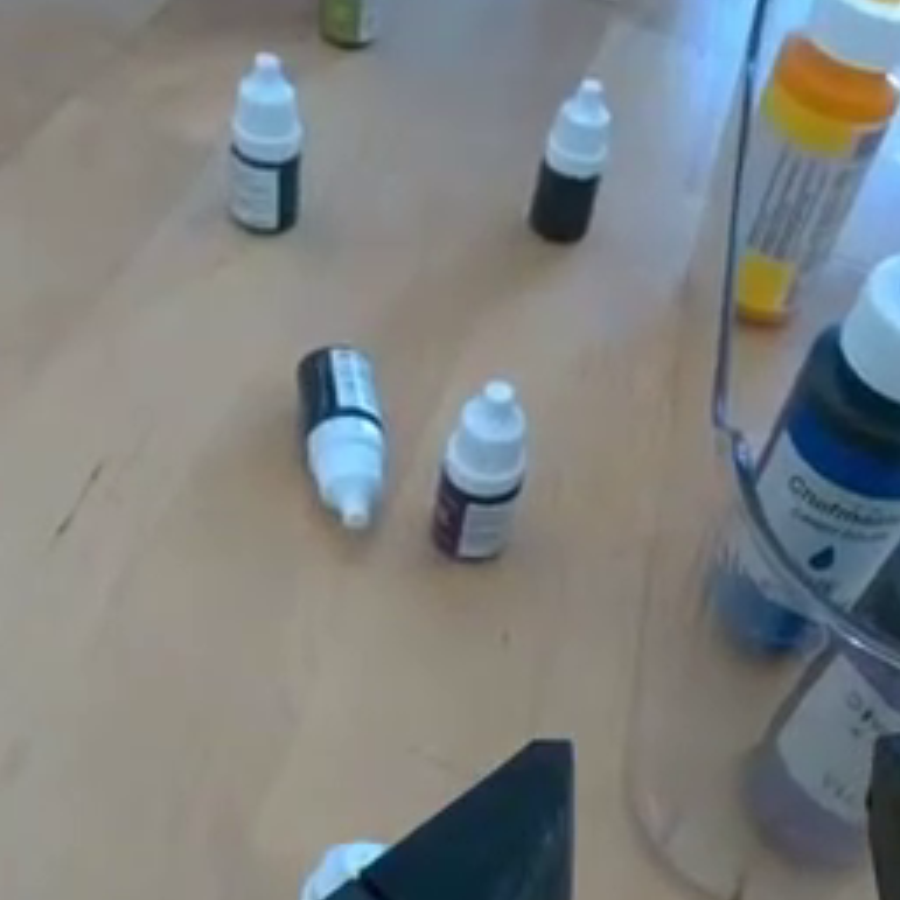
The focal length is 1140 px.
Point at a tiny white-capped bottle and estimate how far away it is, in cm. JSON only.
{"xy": [271, 134], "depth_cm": 30.4}
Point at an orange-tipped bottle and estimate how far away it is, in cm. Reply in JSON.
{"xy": [831, 89], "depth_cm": 28.8}
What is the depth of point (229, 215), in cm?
32.8
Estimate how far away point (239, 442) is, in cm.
27.9
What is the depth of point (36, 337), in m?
0.284
